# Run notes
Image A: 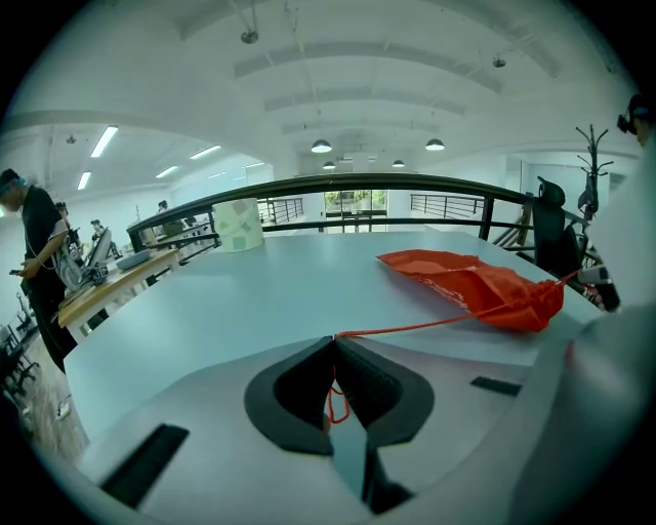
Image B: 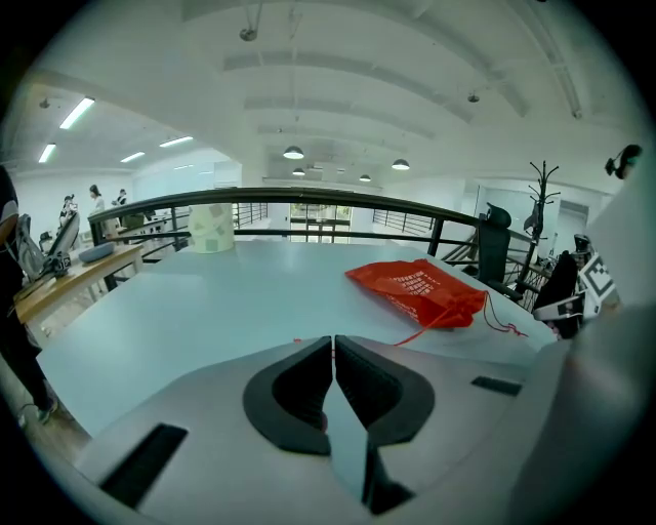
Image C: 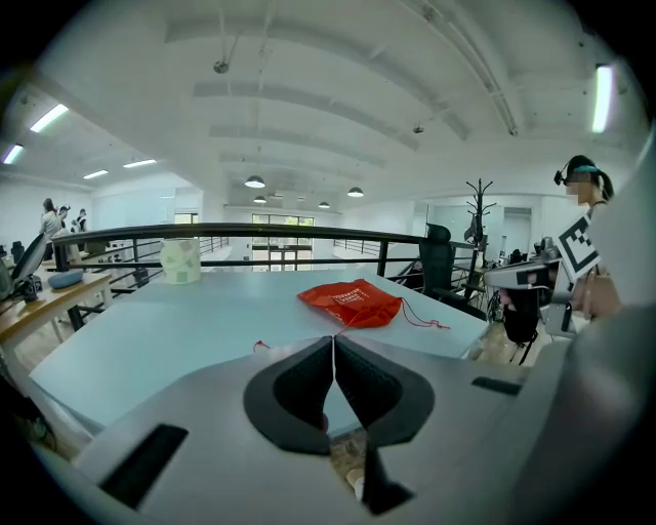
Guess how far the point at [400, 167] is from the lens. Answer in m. 4.21 m
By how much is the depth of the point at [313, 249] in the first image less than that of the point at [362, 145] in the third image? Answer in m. 3.29 m
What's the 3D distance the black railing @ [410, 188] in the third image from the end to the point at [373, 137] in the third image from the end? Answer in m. 5.36 m
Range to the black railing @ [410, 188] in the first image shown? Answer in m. 0.67 m
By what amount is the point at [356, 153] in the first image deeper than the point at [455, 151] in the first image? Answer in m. 1.75 m
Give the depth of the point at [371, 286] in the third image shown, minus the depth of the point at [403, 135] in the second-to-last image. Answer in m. -3.13 m
